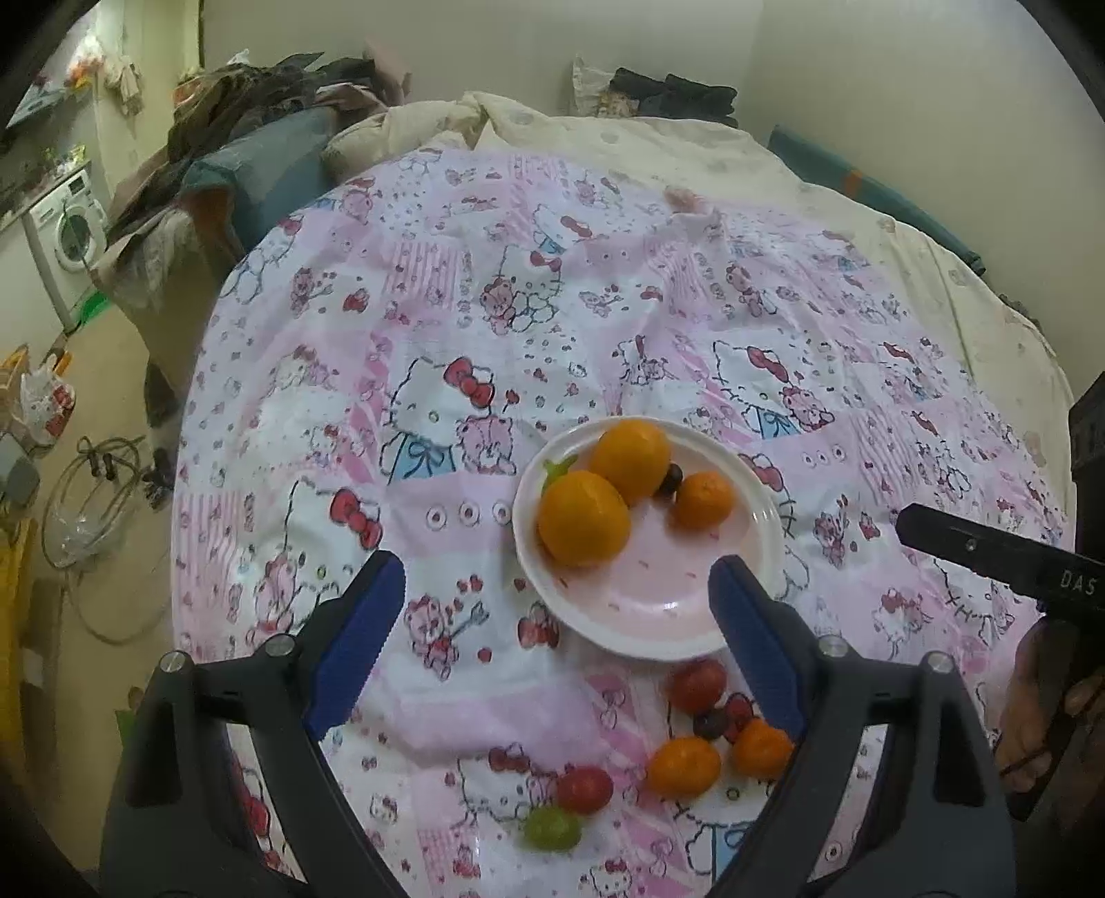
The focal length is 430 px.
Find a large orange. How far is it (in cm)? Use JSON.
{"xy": [581, 512], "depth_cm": 25.3}
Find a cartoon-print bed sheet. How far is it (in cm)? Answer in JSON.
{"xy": [454, 310], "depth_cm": 43.0}
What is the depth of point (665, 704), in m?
0.225
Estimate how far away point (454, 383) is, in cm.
35.4
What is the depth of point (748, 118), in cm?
112.6
